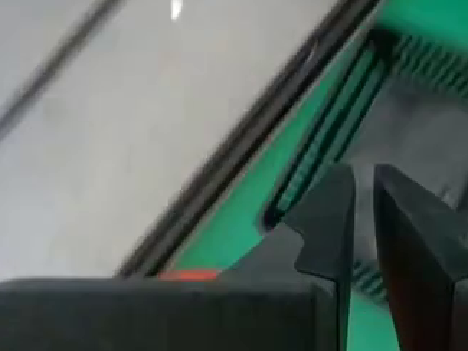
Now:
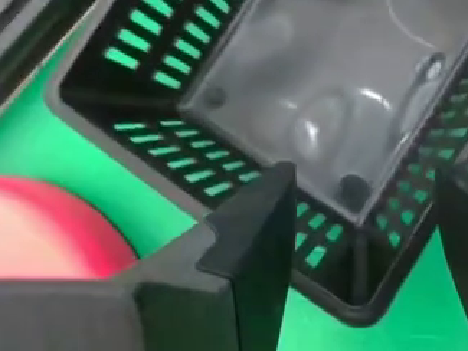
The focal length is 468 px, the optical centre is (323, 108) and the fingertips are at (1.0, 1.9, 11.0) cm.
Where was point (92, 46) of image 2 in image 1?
[276, 198]
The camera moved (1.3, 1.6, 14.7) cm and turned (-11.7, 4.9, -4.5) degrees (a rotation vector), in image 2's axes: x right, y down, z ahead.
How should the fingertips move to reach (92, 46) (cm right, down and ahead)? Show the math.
Same point in image 1: (276, 198)
Lens distortion: small
Without the rotation = (276, 198) rotated by (11.7, -4.9, 4.5) degrees = (233, 96)
Shift in x = 233 - 92 = 141 px
Pixels from centre = 233 - 323 = -90 px
Depth = (focal length · move right - pixels from centre · move ahead) / shift = (468 · 1.3 - (-90) · 14.7) / 141 = (608.4 - (-1323)) / 141 = 1931.4 / 141 = 13.7 cm
Right of the camera = (x - centre x) · depth / focal length = (92 - 323) · 13.7 / 468 = -6.8 cm
Down from the camera = (y - centre y) · depth / focal length = (46 - 108) · 13.7 / 468 = -1.8 cm
From the fingertips = (right, down, depth) - fingertips = (-6.8, -1.8, 13.7) - (1.0, 1.9, 11.0) = (-7.8, -3.7, 2.7) cm
Between the fingers? no
